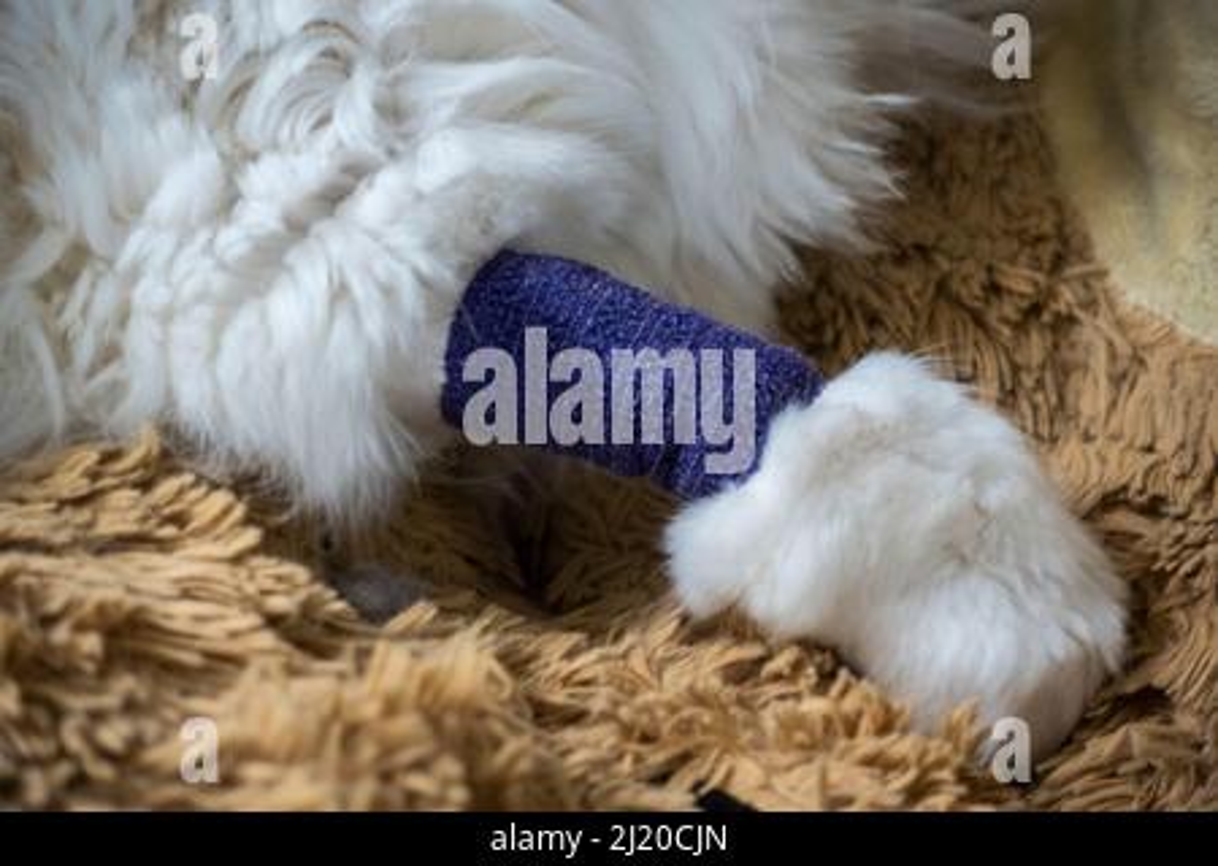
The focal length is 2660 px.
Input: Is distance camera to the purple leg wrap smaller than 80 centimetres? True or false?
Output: True.
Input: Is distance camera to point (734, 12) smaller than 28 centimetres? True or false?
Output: False.
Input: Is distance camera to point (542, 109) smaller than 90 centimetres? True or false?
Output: True.
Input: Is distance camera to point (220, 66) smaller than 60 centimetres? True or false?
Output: True.
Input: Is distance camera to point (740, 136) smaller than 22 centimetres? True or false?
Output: False.
